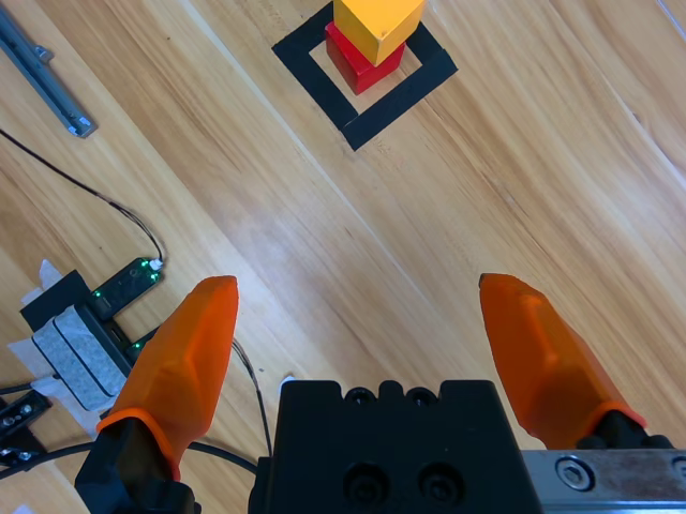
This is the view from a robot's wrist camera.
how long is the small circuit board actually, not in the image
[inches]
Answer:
Somewhere around 2.5 in.
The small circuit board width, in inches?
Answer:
Best guess: 0.9 in.
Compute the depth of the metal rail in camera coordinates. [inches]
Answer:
It's 12.0 in away.
